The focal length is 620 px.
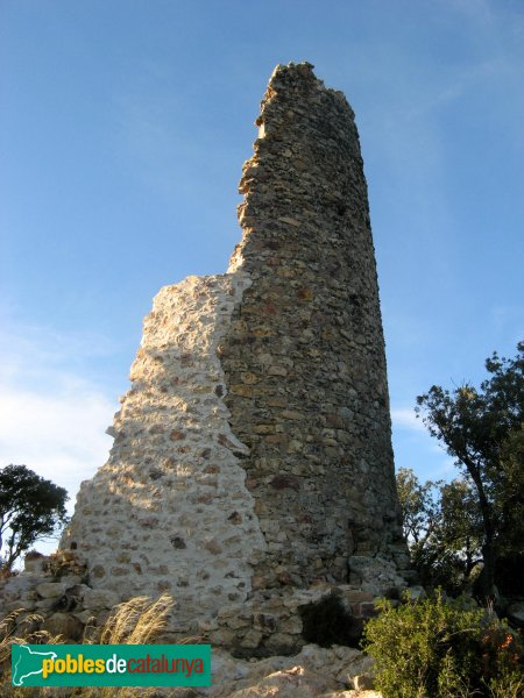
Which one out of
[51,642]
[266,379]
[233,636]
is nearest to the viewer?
[51,642]

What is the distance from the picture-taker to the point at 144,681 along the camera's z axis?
5105 millimetres

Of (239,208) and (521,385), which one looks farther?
(521,385)

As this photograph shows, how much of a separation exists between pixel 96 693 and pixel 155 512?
8.70 ft

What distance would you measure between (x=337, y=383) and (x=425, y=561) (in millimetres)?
7399

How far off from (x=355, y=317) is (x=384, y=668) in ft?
17.7

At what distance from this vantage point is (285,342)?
8234 millimetres

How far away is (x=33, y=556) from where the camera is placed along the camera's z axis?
7.80 m

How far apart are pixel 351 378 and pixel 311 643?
361cm

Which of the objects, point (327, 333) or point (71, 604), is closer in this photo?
point (71, 604)

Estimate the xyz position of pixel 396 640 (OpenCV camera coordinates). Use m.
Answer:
(1.01, 2.20, 4.70)

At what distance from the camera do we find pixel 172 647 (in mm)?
5773

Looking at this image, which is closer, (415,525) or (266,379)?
(266,379)

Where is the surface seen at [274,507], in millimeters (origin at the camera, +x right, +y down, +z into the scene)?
(142, 1845, 7242)

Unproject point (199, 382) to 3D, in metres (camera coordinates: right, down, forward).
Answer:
(-0.79, 0.42, 7.91)

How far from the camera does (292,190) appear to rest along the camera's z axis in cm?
927

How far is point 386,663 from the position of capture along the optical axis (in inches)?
183

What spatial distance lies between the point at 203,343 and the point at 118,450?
1742 millimetres

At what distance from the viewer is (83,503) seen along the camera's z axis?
7.77m

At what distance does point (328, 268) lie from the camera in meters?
9.09

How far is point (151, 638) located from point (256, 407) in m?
2.82

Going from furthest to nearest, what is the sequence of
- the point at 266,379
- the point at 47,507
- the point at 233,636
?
the point at 47,507
the point at 266,379
the point at 233,636

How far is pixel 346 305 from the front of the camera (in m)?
9.09
